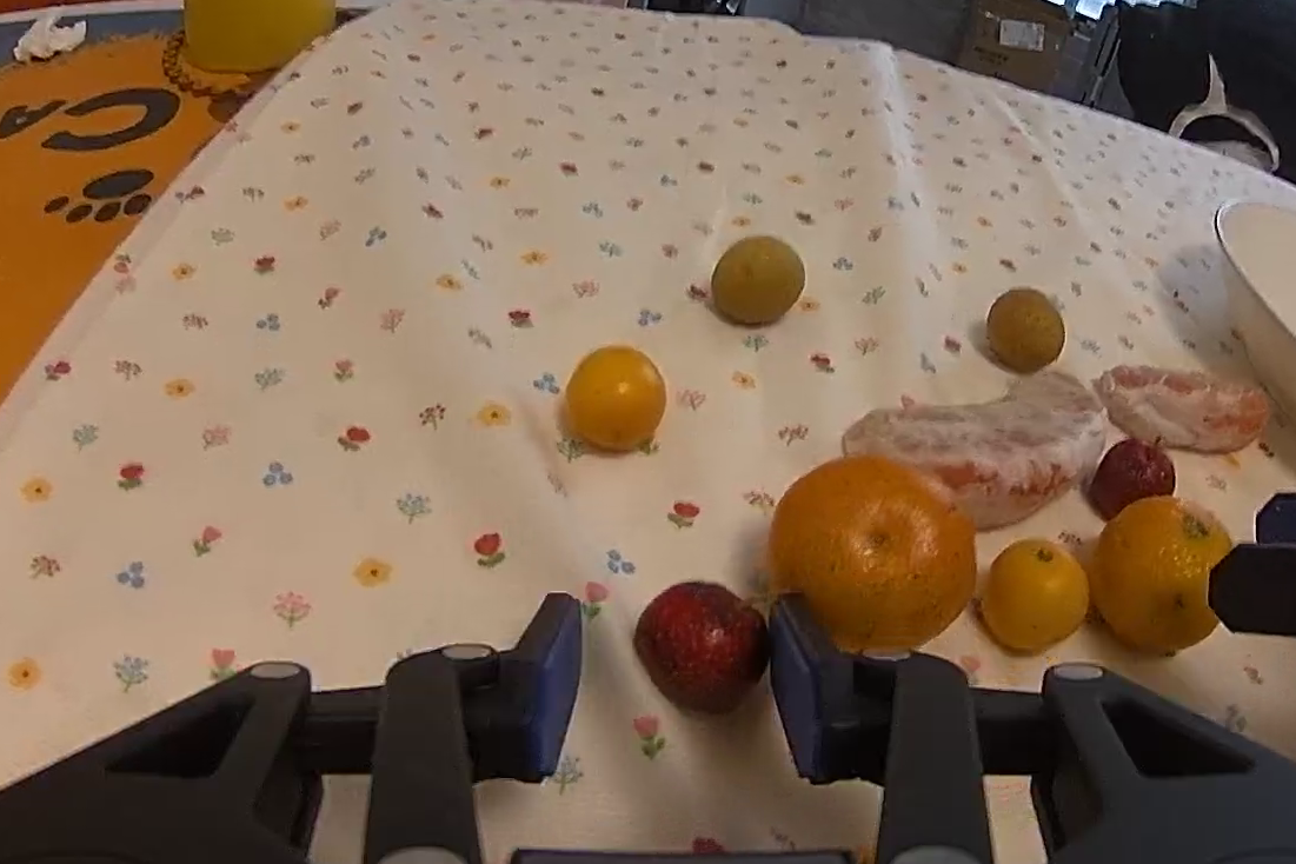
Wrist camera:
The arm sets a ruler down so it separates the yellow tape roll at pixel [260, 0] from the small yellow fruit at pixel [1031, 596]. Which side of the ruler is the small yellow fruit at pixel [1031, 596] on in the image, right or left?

Right.

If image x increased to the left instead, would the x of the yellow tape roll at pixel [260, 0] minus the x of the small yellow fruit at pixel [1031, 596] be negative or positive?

Positive.

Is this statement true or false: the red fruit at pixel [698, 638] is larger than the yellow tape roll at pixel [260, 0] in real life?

False.

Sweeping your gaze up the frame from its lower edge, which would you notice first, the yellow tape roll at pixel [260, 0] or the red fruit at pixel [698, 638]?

The red fruit.

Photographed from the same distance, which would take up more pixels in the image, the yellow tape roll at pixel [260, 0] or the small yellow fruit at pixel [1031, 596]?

The yellow tape roll.

